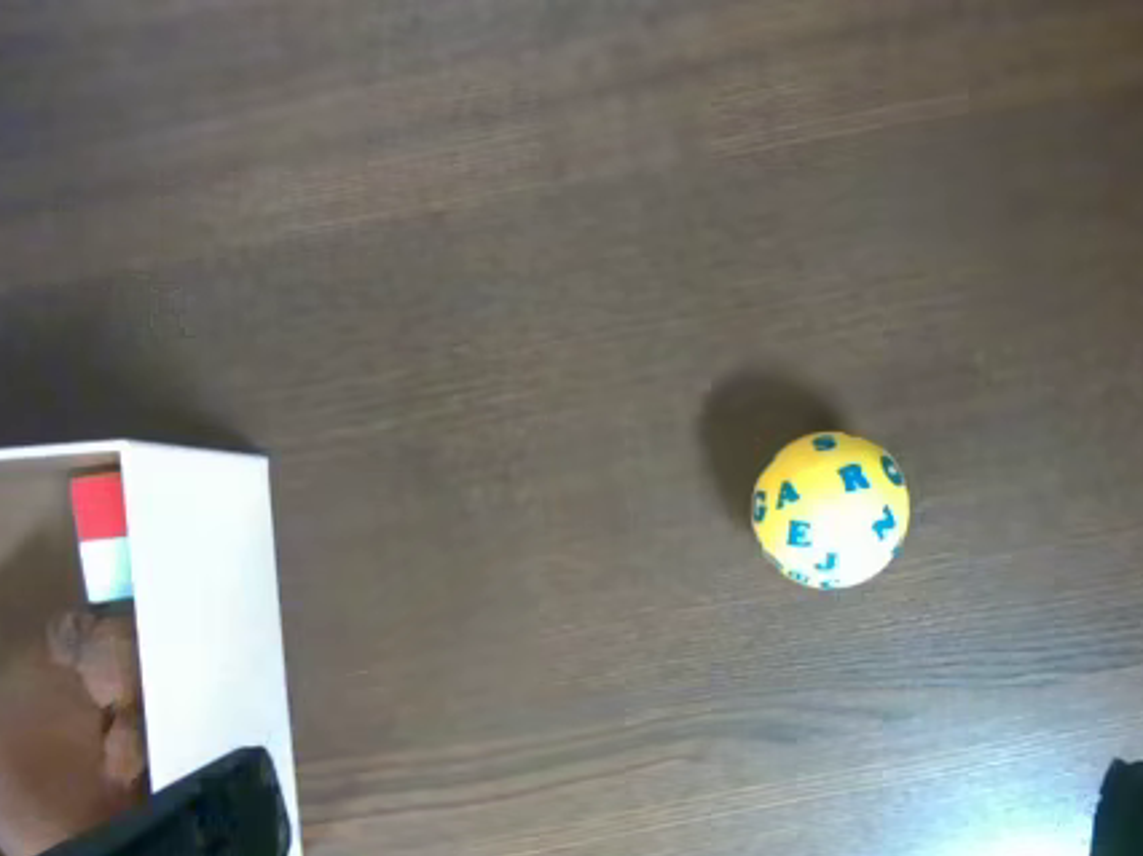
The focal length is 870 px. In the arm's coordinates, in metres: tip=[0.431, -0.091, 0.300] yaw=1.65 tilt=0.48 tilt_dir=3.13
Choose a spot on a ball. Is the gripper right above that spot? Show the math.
Ball: pixel (833, 487)
Spot straight below the gripper: (672, 591)
Gap right in the picture ≈ 0.062 m
Gap up in the picture ≈ 0.046 m
Picture right, in the arm's axes = (cos(yaw), sin(yaw)) = (cos(1.65), sin(1.65)) = (-0.079, 0.997)
Picture up, in the arm's axes = (-sin(yaw), cos(yaw)) = (-0.997, -0.079)
Move = gap right × picture right + gap up × picture up = 0.062 × (-0.079, 0.997) + 0.046 × (-0.997, -0.079) = (-0.051, 0.058) m
Goal = tip + move = (0.431, -0.091) + (-0.051, 0.058) = (0.380, -0.033) m
Distance to move = √((-0.051)² + 0.058²) = 0.077 m
Lined up (within 0.02 m)? 0.077 ≥ 0.02, so no
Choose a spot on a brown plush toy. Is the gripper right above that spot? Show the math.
Brown plush toy: pixel (57, 728)
Spot straight below the gripper: (672, 591)
Gap right in the picture ≈ -0.236 m
Gap up in the picture ≈ -0.051 m
Picture right, in the arm's axes = (cos(yaw), sin(yaw)) = (cos(1.65), sin(1.65)) = (-0.079, 0.997)
Picture up, in the arm's axes = (-sin(yaw), cos(yaw)) = (-0.997, -0.079)
Move = gap right × picture right + gap up × picture up = -0.236 × (-0.079, 0.997) + (-0.051) × (-0.997, -0.079) = (0.069, -0.231) m
Goal = tip + move = (0.431, -0.091) + (0.069, -0.231) = (0.500, -0.322) m
Distance to move = √(0.069² + (-0.231)²) = 0.241 m
Lined up (within 0.02 m)? 0.241 ≥ 0.02, so no
